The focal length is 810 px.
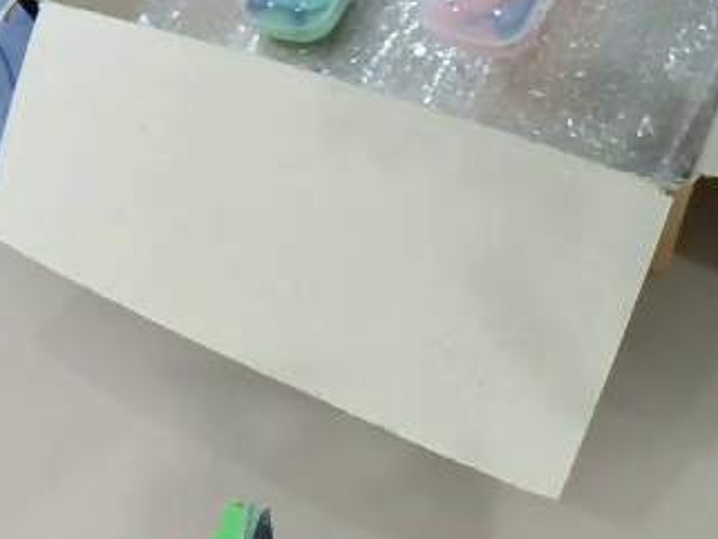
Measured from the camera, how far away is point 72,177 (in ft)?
1.283

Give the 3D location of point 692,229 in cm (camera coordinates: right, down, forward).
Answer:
(16.3, -2.1, 37.4)

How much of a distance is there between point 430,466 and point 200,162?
0.174 meters

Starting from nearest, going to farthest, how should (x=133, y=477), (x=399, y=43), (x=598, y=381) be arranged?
(x=598, y=381) → (x=133, y=477) → (x=399, y=43)

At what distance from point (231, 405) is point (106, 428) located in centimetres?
7.5

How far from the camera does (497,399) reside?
1.018ft

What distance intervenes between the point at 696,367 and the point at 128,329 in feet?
0.967

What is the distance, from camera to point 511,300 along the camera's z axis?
309 millimetres

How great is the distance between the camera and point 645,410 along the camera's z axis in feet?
1.156

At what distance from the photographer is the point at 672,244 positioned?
339mm

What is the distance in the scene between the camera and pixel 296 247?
0.342 m

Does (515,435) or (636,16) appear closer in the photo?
(515,435)

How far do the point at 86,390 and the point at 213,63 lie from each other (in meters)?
0.191

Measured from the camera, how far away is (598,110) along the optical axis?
0.404 meters

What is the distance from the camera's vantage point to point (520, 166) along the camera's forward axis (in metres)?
0.308

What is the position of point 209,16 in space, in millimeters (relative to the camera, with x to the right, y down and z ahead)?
(-97, -158, 490)

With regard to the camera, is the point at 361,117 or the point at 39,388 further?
the point at 39,388

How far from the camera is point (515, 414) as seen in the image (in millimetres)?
308

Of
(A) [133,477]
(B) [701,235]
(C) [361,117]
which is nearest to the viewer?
(C) [361,117]

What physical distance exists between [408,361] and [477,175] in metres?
0.079

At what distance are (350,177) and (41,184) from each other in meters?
0.175

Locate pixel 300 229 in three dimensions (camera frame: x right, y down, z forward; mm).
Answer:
(-25, -17, 342)

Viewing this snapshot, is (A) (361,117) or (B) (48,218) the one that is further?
(B) (48,218)
